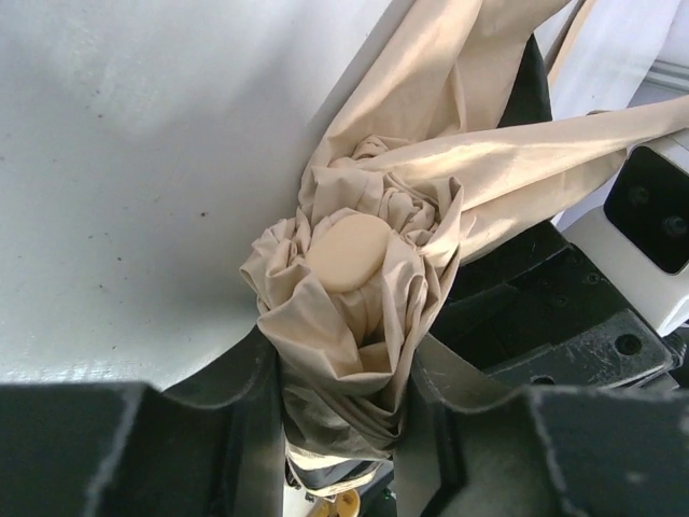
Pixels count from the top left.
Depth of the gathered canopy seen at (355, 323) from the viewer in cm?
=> 10.4
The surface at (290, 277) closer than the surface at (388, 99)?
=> yes
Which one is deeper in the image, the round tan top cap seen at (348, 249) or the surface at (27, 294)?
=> round tan top cap seen at (348, 249)
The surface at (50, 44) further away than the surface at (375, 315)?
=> no
